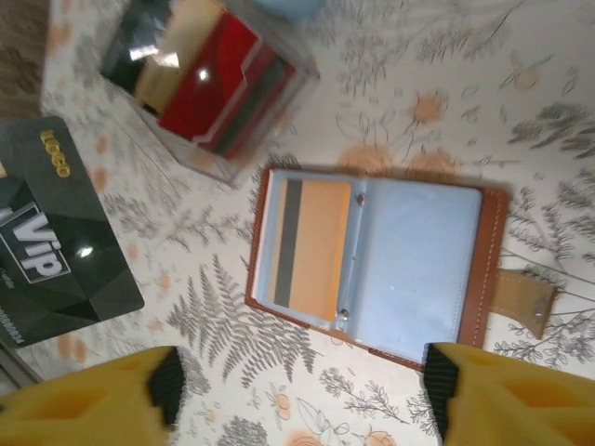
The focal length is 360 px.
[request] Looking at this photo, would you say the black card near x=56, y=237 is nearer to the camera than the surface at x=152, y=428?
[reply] No
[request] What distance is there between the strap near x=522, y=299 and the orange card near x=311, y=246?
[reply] 11.7 cm
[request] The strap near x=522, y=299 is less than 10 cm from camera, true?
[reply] No
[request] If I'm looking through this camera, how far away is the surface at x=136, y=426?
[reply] 6.9 cm
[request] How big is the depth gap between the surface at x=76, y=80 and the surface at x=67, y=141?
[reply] 32.4 cm
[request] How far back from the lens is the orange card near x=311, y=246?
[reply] 23.1 cm
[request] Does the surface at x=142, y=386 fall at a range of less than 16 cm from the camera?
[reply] Yes
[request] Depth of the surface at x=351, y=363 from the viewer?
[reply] 22.6 cm
